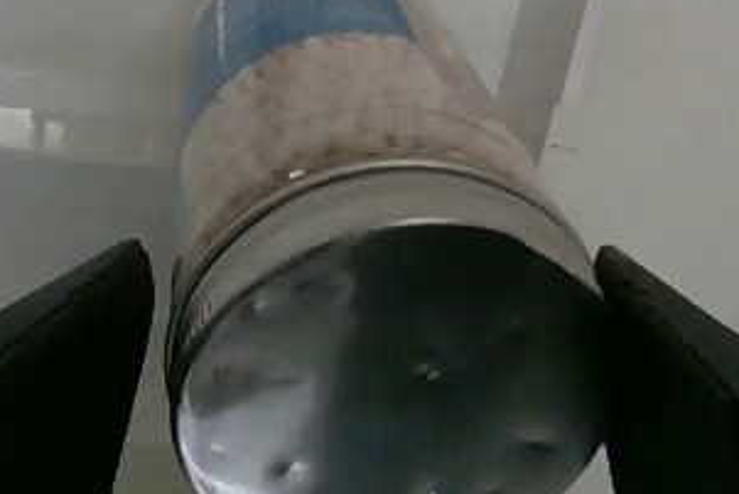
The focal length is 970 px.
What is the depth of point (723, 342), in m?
0.105
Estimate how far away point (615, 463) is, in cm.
13.1
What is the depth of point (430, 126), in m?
0.129
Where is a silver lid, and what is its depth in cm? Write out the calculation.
Location: (384, 362)
Opposite edges: (170, 369), (595, 369)
Size in pixels = 595 - 170 = 425 px
Physical size: about 5.2 cm
Depth = focal length * physical size / size in pixels = 970 * 5.2 / 425 = 11.9 cm
